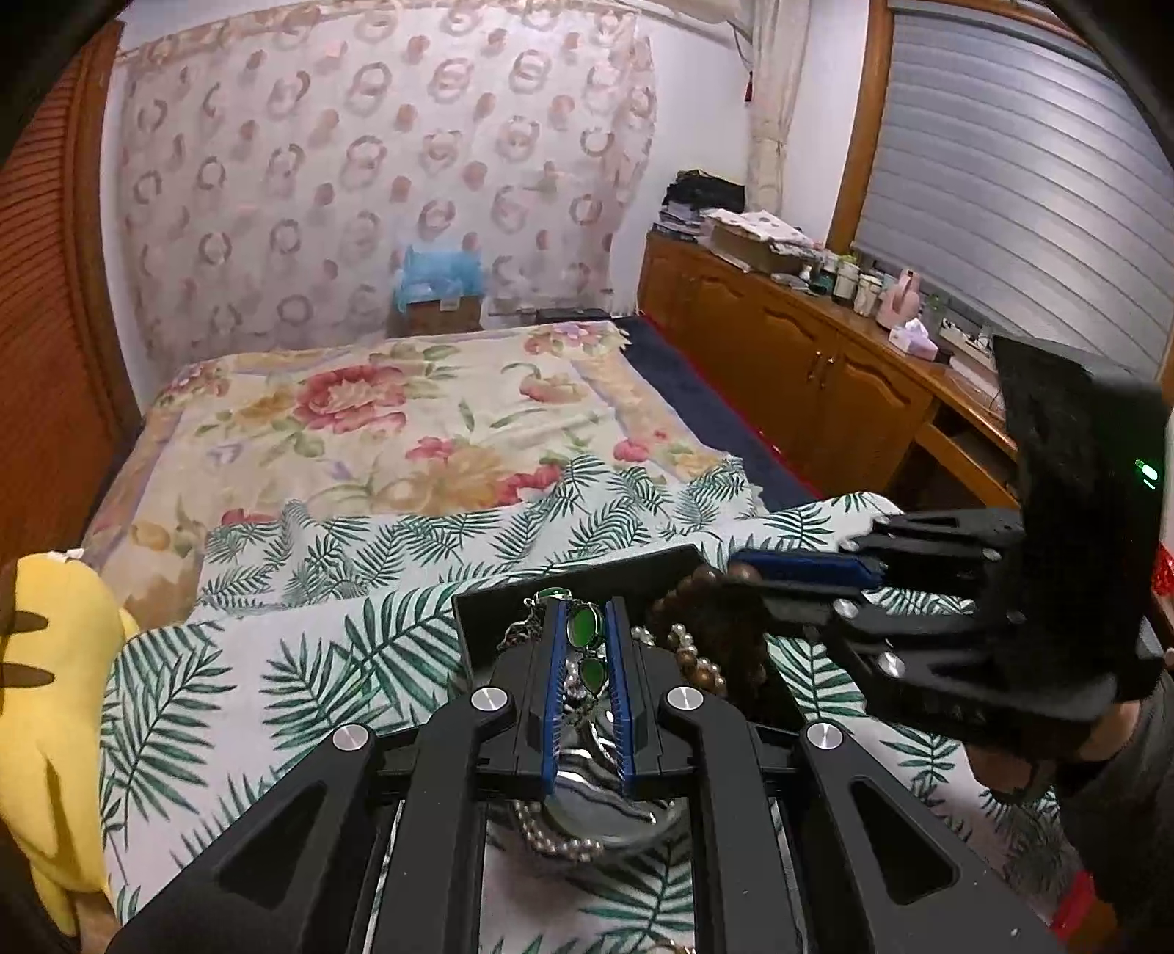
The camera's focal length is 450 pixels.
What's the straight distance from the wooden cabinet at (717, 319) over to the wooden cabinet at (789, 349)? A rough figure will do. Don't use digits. thirty-nine centimetres
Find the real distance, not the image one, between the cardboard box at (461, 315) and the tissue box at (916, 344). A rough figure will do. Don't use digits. one hundred sixty centimetres
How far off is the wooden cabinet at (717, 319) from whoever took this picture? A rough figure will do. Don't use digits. one hundred sixty-seven centimetres
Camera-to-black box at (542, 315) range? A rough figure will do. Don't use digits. one hundred ninety-three centimetres
